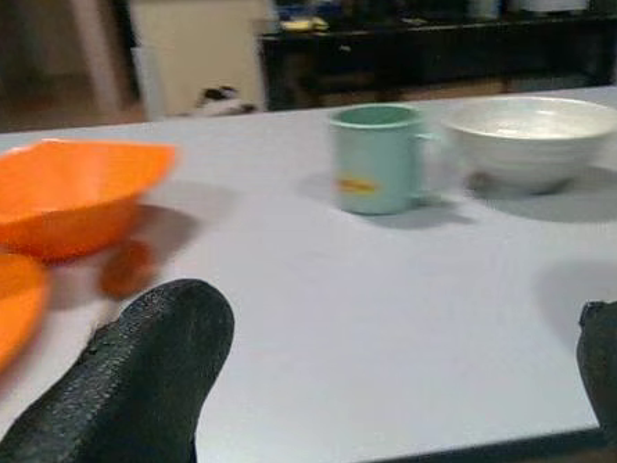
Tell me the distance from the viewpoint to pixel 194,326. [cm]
8.7 centimeters

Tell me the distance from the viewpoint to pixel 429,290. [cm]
36.5 centimeters

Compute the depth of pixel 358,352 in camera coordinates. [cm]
31.1 centimeters

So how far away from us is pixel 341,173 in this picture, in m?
0.482 meters

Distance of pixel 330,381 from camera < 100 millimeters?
nope

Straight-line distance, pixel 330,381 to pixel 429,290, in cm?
10.7 centimeters

